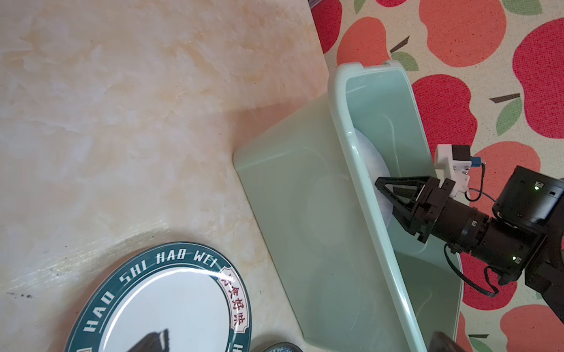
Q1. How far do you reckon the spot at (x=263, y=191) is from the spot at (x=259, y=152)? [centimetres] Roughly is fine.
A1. 5 centimeters

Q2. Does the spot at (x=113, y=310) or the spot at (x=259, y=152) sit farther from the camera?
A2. the spot at (x=259, y=152)

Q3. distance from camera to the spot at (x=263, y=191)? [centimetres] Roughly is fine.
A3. 36 centimeters

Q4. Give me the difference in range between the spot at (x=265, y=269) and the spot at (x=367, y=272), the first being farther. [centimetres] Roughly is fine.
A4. 11 centimeters

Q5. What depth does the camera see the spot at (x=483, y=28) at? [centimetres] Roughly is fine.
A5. 50 centimeters

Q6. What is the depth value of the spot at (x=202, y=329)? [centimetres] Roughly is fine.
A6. 30 centimeters

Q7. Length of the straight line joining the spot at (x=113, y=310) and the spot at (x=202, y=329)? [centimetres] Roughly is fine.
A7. 10 centimeters

